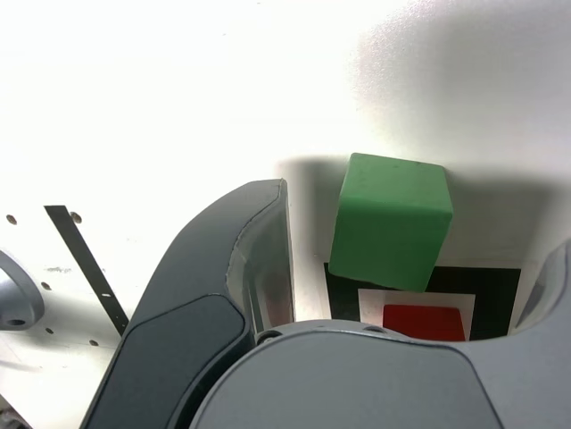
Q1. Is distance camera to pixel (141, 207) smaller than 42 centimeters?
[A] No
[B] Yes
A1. [B] Yes

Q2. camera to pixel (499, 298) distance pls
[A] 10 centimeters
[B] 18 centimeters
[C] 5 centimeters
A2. [B] 18 centimeters

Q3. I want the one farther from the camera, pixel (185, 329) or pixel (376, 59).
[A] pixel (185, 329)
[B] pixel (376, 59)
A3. [B] pixel (376, 59)

